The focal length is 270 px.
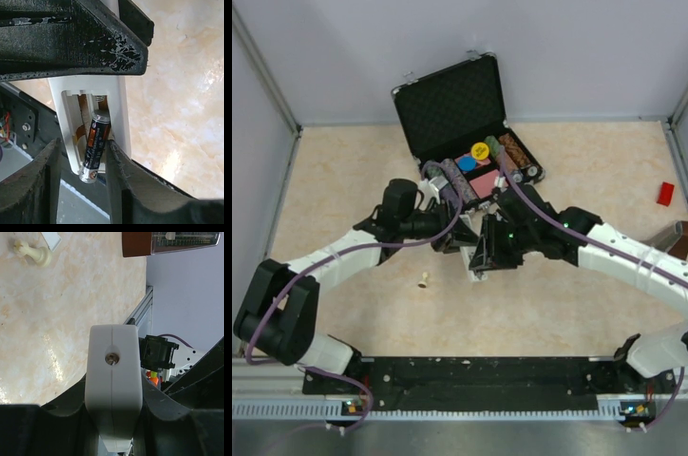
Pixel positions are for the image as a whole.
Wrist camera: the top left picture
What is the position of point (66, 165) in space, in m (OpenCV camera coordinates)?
(-0.074, 0.087, 0.427)

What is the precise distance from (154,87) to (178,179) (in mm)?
117

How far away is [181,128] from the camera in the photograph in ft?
0.986

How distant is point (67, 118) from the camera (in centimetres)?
13.8

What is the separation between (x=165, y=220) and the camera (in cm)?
4.6

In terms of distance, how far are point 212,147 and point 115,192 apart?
0.205 m

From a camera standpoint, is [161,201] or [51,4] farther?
[51,4]

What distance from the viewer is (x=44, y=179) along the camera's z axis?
0.095 metres

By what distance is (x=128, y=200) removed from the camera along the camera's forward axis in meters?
0.080

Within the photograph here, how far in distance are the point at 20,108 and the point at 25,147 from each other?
80mm

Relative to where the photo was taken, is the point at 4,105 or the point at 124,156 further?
the point at 4,105

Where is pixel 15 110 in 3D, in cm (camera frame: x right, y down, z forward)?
(-16.6, -0.2, 44.2)

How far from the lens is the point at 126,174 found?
95mm

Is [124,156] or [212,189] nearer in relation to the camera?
[124,156]

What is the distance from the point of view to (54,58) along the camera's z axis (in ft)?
0.360

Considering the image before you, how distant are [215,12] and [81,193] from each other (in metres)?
0.330

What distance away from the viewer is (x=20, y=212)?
0.202 ft
